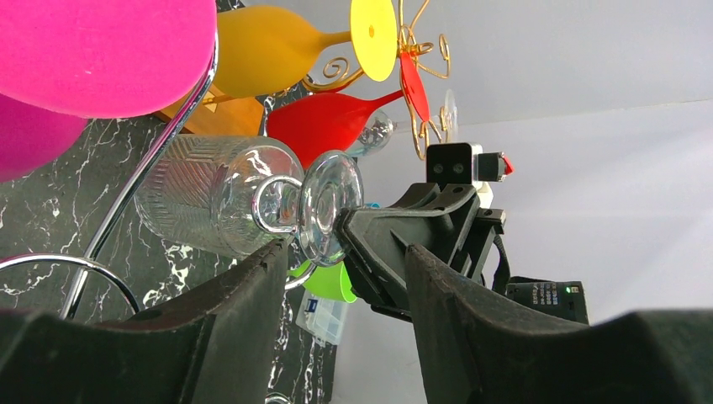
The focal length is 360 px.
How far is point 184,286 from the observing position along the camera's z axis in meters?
0.506

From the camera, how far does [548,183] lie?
0.799 m

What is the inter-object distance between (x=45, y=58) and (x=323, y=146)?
0.321 m

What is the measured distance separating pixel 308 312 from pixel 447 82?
1.875 ft

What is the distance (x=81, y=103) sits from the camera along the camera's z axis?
0.085m

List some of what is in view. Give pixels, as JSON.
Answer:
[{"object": "wine glass", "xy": [210, 198]}]

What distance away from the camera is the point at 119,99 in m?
0.091

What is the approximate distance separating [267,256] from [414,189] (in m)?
0.171

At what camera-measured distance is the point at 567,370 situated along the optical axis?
0.045 m

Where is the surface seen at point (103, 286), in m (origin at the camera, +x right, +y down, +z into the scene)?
(-0.280, 0.092, 0.409)

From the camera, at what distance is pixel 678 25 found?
591mm

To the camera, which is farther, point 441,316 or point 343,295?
point 343,295

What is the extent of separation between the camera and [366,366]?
87.6cm

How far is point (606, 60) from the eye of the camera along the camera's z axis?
67.2 centimetres

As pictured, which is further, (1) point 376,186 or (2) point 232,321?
(1) point 376,186

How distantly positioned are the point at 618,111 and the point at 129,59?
95.5 cm

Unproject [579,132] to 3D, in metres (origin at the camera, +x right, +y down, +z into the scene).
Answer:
(0.513, -0.163, 0.803)

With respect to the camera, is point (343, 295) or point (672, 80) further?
point (672, 80)
